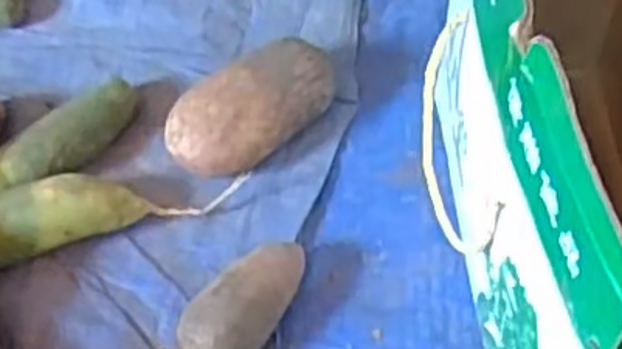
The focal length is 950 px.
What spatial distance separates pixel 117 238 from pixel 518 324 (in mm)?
343

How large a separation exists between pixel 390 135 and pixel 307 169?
7.6 centimetres

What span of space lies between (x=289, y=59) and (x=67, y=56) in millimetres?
225

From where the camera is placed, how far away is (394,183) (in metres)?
0.79

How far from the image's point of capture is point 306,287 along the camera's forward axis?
2.460 feet

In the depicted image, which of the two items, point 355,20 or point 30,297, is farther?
point 355,20

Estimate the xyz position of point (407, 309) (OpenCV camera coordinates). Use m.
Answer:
(0.074, 0.104, 0.740)

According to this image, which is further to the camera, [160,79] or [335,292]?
[160,79]

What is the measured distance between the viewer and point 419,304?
2.433 ft

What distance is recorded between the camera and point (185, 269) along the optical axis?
757 mm

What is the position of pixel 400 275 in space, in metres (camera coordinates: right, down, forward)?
(0.071, 0.080, 0.755)

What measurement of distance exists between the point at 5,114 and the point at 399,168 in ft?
1.11

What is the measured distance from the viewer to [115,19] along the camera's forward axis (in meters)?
0.86

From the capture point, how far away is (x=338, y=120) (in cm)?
81.4

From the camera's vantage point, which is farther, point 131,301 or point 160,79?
point 160,79

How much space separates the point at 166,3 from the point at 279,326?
0.32 metres

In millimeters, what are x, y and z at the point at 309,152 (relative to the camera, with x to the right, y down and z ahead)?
(-1, -18, 805)

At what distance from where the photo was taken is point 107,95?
30.96 inches

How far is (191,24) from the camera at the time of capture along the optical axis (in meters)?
0.86

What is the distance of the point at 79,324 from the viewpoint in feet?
2.40
